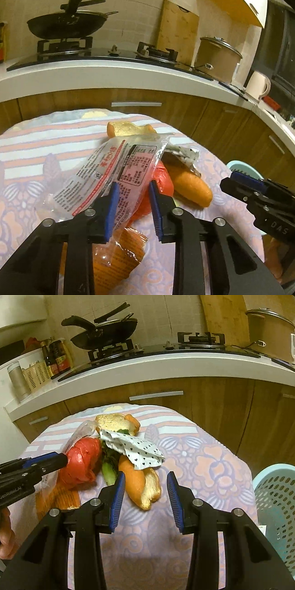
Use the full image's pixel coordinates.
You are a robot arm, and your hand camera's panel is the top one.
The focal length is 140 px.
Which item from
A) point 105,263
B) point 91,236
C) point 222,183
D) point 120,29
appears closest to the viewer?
point 91,236

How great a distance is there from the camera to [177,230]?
0.219ft

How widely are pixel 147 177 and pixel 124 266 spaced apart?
9.2 centimetres

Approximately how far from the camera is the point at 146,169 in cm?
12.9

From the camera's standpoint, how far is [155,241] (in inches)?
5.75

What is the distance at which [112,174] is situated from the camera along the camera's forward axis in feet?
0.452

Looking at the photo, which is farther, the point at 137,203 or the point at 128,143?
the point at 128,143

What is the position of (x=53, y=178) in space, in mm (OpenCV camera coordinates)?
(-129, 43, 159)

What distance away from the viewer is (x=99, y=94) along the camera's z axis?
29.7 cm

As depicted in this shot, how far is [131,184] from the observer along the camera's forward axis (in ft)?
0.398

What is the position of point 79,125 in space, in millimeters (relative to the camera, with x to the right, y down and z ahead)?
(-129, -43, 246)

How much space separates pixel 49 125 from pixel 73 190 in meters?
0.157

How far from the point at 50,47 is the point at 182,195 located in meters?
0.623

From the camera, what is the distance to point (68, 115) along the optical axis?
0.854ft

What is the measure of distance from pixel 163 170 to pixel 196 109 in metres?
0.417

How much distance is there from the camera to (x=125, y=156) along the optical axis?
150 mm

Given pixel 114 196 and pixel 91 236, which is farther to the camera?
pixel 114 196

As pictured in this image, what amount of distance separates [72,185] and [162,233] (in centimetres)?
13.8

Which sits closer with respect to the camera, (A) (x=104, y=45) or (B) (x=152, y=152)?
(B) (x=152, y=152)

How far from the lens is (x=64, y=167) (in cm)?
17.7

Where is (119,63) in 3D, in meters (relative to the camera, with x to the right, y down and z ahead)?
(-0.061, -0.199, 0.287)

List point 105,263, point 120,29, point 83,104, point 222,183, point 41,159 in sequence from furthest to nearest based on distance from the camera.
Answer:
1. point 120,29
2. point 83,104
3. point 41,159
4. point 222,183
5. point 105,263

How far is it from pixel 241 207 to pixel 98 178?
26.8cm
